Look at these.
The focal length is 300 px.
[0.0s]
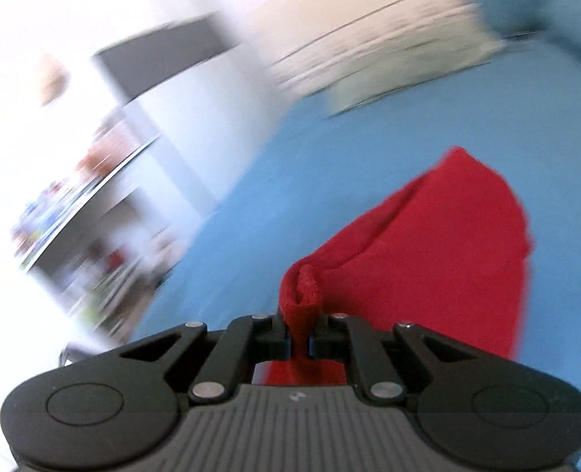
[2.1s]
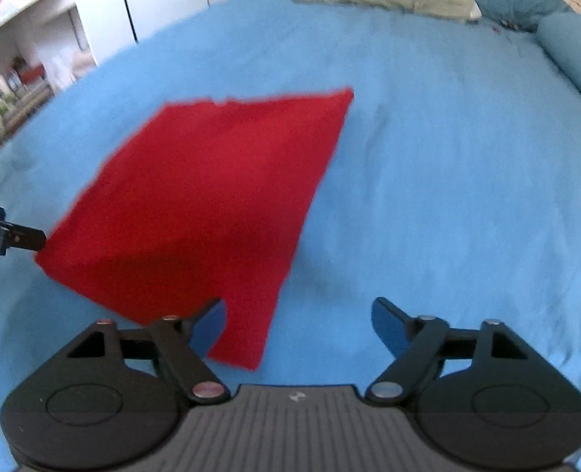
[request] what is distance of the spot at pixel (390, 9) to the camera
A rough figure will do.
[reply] 29 in.
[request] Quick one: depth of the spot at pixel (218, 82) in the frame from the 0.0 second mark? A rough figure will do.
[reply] 53 in.
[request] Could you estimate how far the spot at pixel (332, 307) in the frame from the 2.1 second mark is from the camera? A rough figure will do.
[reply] 8 in.
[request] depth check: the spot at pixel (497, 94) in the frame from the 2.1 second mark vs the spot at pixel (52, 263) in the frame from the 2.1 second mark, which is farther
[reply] The spot at pixel (497, 94) in the frame from the 2.1 second mark.
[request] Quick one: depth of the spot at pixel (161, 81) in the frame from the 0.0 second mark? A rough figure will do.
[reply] 42 in.
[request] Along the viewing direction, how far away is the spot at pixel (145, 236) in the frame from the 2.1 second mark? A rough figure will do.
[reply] 9 in.
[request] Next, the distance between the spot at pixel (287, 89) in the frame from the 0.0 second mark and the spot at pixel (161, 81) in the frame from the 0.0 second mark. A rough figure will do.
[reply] 24 in.
